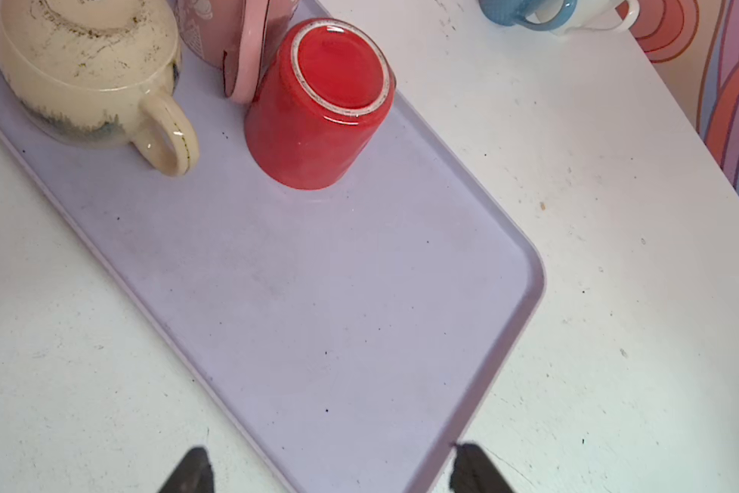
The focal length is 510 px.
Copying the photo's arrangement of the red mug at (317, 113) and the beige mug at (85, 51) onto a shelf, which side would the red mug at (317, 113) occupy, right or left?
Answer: right
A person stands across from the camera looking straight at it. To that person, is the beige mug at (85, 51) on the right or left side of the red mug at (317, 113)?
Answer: right
